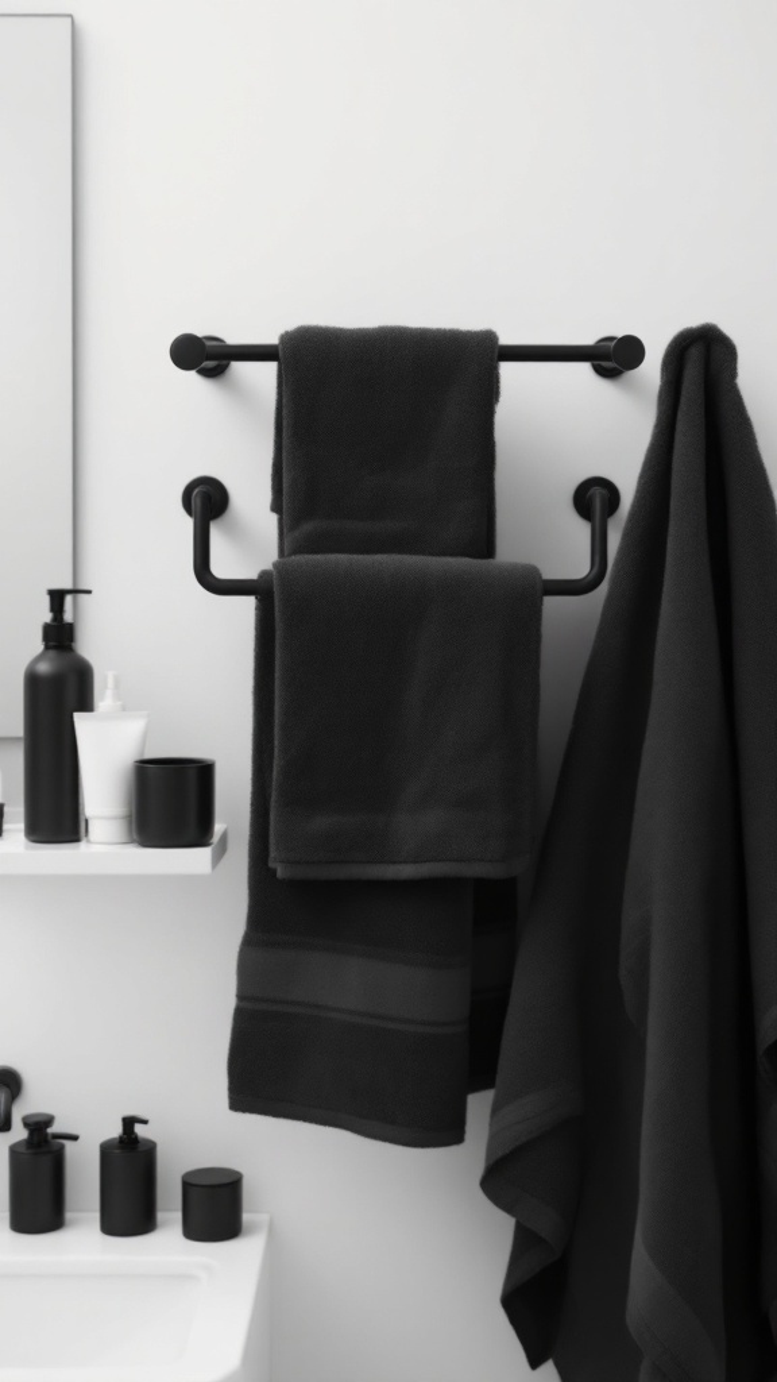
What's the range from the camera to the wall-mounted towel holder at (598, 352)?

About 170.5 cm

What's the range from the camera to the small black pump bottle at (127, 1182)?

About 178.9 cm

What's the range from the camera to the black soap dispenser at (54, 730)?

About 170.9 cm

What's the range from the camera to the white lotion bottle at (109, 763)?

About 169.5 cm

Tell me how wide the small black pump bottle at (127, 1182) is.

About 5.2 cm

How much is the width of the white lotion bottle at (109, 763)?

About 5.4 cm

